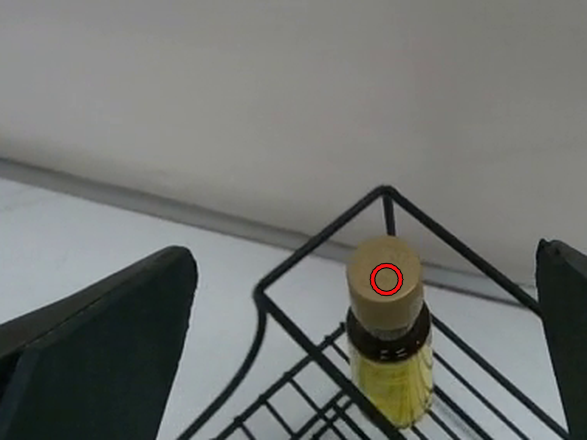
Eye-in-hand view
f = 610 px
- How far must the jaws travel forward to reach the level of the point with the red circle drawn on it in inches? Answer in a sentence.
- The forward distance from the fingertips along the approach axis to the point with the red circle drawn on it is 1.3 inches.
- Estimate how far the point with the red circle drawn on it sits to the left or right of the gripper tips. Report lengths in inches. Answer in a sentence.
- The lateral offset of the point with the red circle drawn on it from the gripper fingertips is 0.2 inches right.
